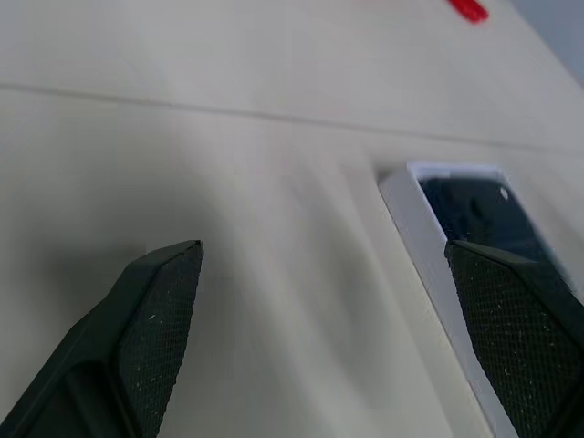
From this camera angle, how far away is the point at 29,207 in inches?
4.02

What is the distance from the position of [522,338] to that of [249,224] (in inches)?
3.68

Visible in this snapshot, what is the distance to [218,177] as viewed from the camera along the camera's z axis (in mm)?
141

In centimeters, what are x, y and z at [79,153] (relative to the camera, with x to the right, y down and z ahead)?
(-7.1, -2.3, 11.8)

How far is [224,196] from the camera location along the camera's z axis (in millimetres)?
138

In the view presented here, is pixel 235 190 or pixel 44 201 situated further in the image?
pixel 235 190

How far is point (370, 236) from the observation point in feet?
0.551

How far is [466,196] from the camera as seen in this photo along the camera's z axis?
18.7 cm

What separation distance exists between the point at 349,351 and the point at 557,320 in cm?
7.8

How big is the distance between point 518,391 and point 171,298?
0.241 ft

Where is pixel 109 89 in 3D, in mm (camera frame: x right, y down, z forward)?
(-71, -51, 138)

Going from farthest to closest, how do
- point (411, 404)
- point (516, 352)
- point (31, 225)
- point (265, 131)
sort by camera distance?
point (265, 131)
point (411, 404)
point (31, 225)
point (516, 352)

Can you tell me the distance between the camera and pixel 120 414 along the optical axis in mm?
59

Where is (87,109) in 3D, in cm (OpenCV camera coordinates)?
(-7.5, -4.1, 12.8)

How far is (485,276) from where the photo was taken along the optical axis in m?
0.082

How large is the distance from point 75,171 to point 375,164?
0.147 m

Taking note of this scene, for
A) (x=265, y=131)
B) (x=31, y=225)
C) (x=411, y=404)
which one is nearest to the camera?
(x=31, y=225)

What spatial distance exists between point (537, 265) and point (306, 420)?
7.8 centimetres

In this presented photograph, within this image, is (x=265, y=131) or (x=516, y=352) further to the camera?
(x=265, y=131)

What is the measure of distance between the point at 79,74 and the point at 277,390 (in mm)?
135

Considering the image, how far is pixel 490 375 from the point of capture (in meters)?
0.079

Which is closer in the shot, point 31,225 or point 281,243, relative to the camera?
point 31,225

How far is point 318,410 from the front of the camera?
11.2cm
